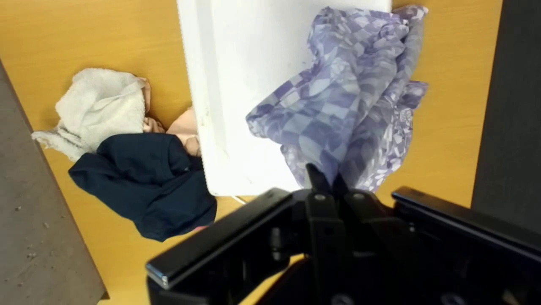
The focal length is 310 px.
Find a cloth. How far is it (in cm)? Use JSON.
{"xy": [141, 175], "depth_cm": 54.9}
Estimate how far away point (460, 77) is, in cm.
57.5
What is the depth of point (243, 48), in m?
0.395
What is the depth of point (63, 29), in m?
0.563
